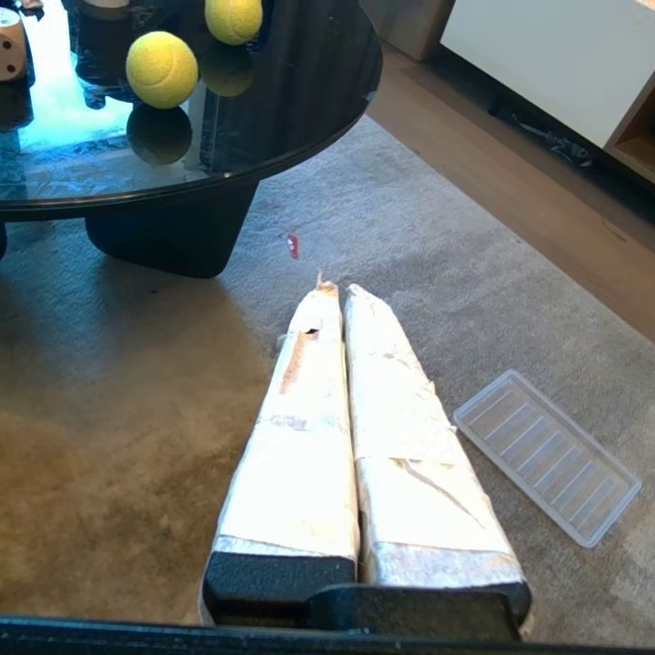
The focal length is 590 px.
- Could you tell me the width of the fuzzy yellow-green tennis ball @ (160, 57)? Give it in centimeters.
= 6.4
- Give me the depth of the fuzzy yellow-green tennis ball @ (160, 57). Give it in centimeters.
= 52.3
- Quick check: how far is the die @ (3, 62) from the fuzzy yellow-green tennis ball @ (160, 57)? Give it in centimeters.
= 14.4
